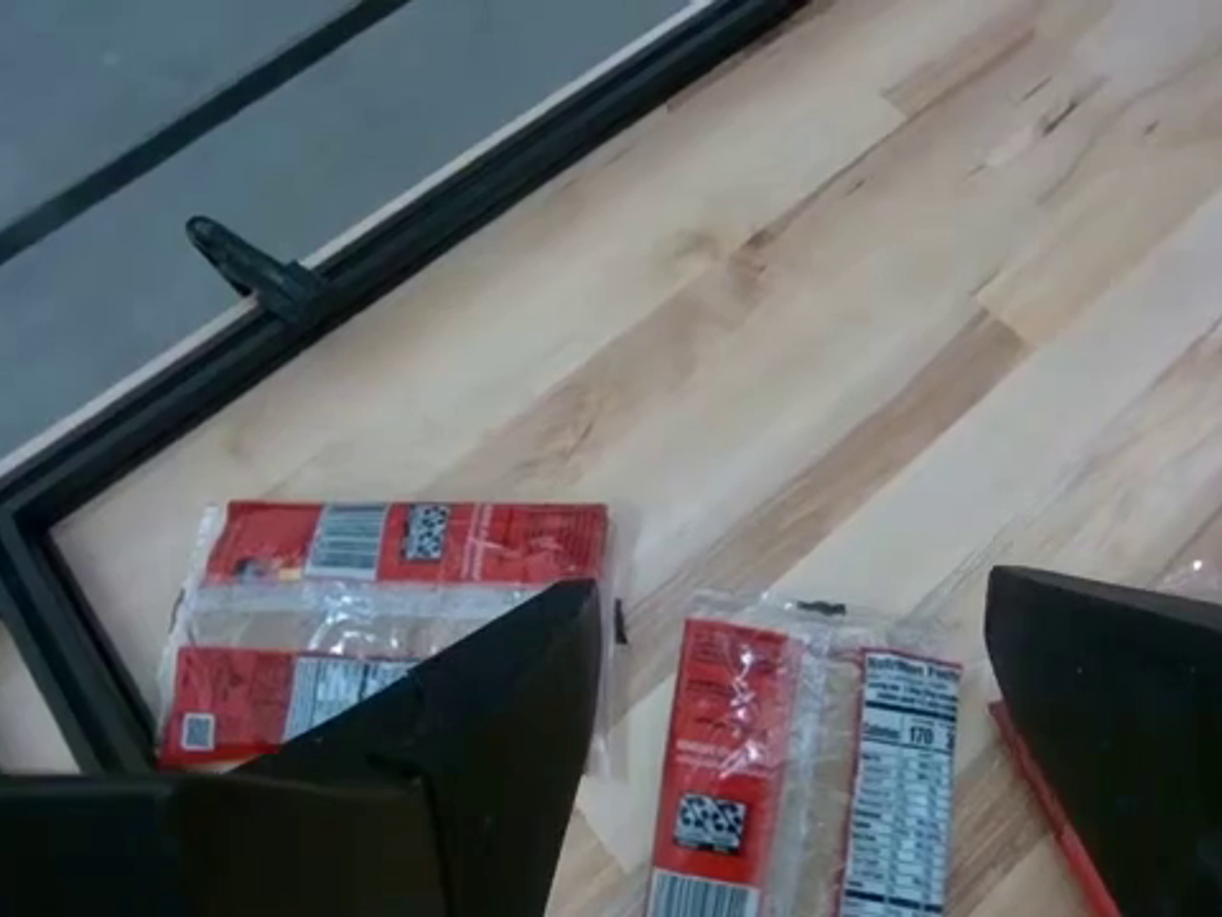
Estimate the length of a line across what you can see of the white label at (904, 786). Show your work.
Actual span ≈ 3.2 cm
Edge pixels: (856, 783), (950, 790)
Apparent span = √((950 - 856)² + (790 - 783)²) = 94 px
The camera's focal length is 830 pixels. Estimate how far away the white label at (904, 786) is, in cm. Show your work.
Depth = focal length × actual span / apparent span = 830 × 3.2 / 94 = 28.3 cm
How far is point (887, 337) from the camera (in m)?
0.36
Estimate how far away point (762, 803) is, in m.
0.28
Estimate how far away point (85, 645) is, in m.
0.31
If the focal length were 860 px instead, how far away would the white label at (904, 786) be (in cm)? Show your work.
Depth = focal length × actual span / apparent span = 860 × 3.2 / 94 = 29.3 cm
